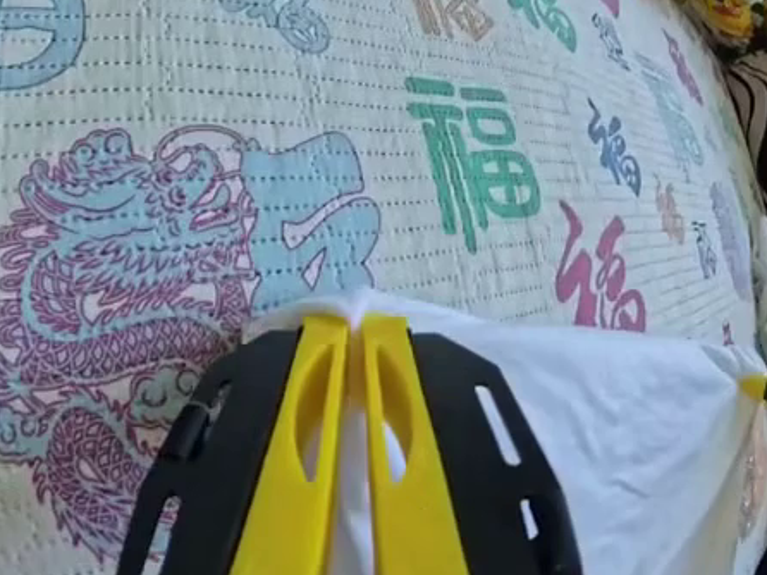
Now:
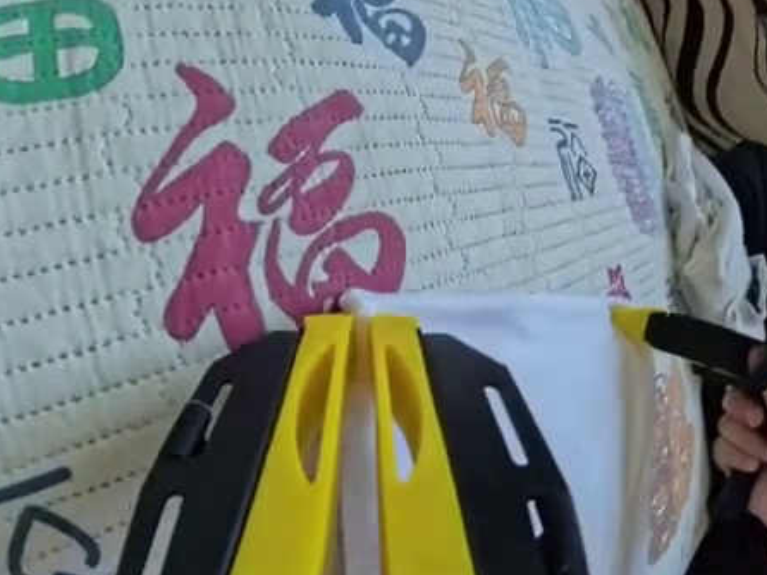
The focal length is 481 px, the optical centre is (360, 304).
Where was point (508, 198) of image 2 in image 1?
[679, 280]
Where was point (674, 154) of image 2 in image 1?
[758, 233]
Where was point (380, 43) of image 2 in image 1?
[625, 183]
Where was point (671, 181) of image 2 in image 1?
[756, 257]
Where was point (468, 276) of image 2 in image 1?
[666, 328]
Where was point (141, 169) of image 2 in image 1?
[557, 263]
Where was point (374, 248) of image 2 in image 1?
[634, 311]
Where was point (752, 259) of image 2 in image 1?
out of view
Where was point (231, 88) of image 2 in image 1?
[580, 216]
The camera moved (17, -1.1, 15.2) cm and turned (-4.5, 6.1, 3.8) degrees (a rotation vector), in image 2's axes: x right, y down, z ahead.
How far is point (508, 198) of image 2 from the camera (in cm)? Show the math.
Same point in image 1: (679, 280)
Lens distortion: too large to triangulate
Depth by eye ≈ 27.9 cm
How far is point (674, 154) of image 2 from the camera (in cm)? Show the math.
Same point in image 1: (758, 233)
Lens distortion: too large to triangulate
Depth by eye ≈ 54.9 cm
